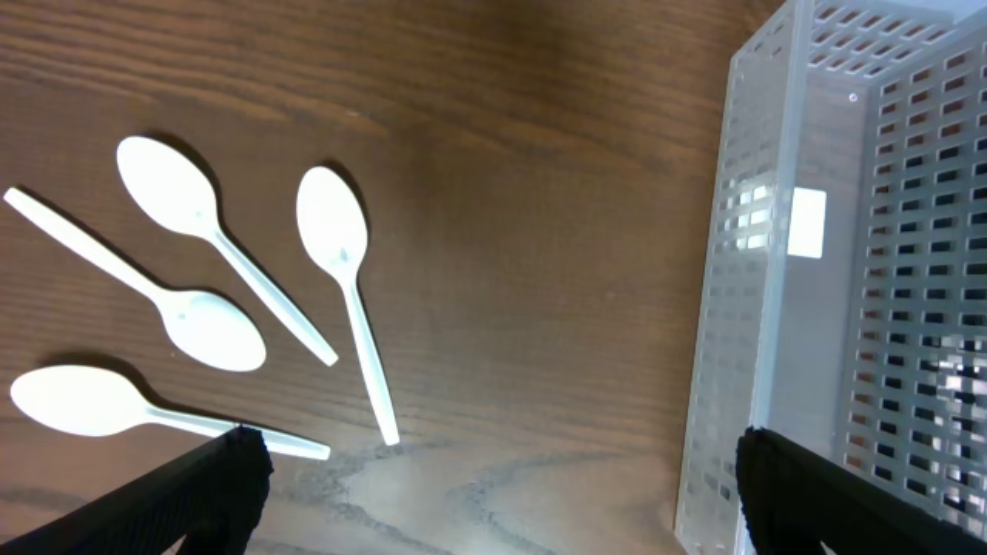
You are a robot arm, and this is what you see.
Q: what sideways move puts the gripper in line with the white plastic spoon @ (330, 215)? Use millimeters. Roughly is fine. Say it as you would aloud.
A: Ninety-eight millimetres to the left
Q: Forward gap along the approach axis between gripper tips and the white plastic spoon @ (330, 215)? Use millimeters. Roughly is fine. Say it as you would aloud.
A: Two hundred twelve millimetres
